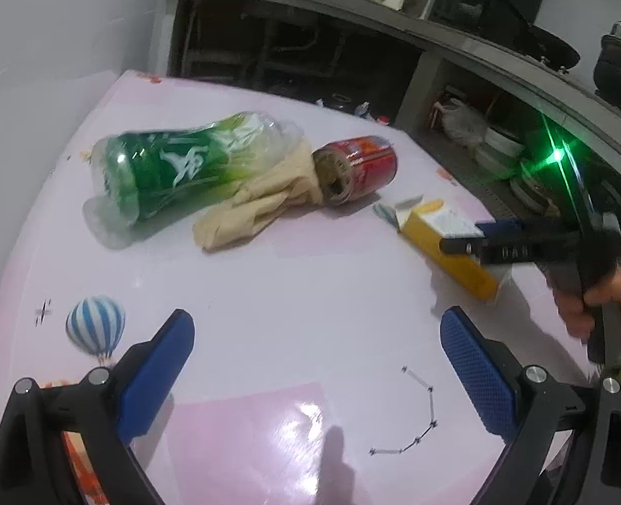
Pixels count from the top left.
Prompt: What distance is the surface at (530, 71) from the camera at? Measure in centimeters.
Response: About 54.8 cm from the camera.

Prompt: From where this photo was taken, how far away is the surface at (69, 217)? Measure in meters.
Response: Somewhere near 0.201 m.

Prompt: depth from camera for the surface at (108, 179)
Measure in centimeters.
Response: The surface at (108, 179) sits about 18.1 cm away.

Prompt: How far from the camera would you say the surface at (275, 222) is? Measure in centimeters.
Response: It's 27.6 cm away.

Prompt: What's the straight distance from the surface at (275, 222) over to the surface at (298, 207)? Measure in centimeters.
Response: 3.6 cm

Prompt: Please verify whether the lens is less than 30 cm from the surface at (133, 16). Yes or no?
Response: No.

